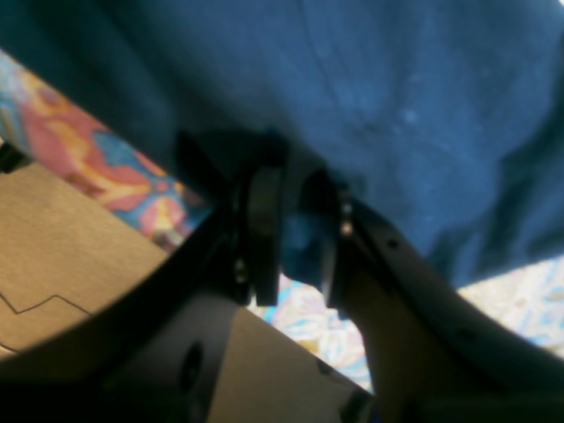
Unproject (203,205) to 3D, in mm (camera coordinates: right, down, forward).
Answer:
(-34, -3, 142)

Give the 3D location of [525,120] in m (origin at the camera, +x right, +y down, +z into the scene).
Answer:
(0.100, -0.037, 0.128)

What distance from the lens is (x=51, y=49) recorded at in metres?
0.109

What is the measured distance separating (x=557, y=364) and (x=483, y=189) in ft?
0.350

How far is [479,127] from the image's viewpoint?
12.8cm

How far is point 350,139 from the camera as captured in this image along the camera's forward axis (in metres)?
0.122

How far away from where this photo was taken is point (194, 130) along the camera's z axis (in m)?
0.115

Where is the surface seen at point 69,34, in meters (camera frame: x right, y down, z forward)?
(-0.070, -0.058, 0.107)

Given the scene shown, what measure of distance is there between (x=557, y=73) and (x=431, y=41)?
55 millimetres

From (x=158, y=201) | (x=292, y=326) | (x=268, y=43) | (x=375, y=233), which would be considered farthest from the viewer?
(x=292, y=326)

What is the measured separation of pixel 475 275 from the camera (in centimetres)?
14.8

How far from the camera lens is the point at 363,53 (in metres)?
0.112

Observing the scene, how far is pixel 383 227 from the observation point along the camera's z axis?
8.6 centimetres

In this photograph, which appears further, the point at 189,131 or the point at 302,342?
the point at 302,342

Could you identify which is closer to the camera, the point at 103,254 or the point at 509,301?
the point at 509,301

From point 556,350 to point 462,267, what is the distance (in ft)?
0.591

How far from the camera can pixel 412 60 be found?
115 millimetres

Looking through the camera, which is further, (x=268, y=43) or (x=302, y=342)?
(x=302, y=342)

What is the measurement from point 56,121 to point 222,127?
0.061m

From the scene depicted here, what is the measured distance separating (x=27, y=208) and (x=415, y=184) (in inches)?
39.40

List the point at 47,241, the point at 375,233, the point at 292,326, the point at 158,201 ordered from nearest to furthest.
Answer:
the point at 375,233 → the point at 158,201 → the point at 292,326 → the point at 47,241

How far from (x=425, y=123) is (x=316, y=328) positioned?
12.5cm

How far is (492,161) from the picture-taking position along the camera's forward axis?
0.440 ft
